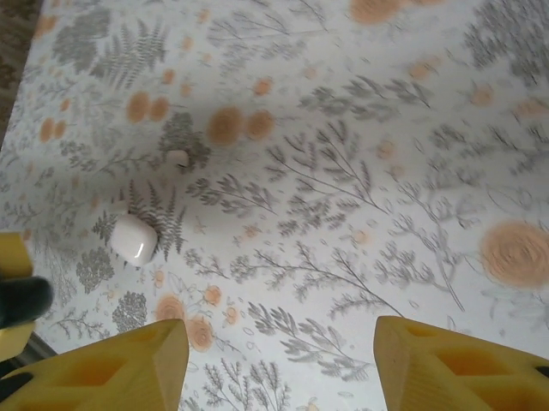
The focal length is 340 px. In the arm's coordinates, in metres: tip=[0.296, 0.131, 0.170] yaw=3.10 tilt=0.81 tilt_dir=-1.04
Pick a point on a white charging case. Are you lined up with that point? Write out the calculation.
White charging case: at (134, 239)
Where the gripper would land, going straight down: (394, 299)
Error right in the picture: about -0.248 m
Error up in the picture: about 0.058 m
Picture right, in the arm's axes = (cos(yaw), sin(yaw)) = (cos(3.10), sin(3.10)) = (-0.999, 0.042)
Picture up, in the arm's axes = (-sin(yaw), cos(yaw)) = (-0.042, -0.999)
Move = error right * picture right + error up * picture up = -0.248 * (-0.999, 0.042) + 0.058 * (-0.042, -0.999) = (0.245, -0.068) m
Target = tip + move = (0.296, 0.131) + (0.245, -0.068) = (0.541, 0.063) m
Length of the move = sqrt(0.245^2 + (-0.068)^2) = 0.254 m
Lined up (within 0.02 m)? 0.254 >= 0.02, so no
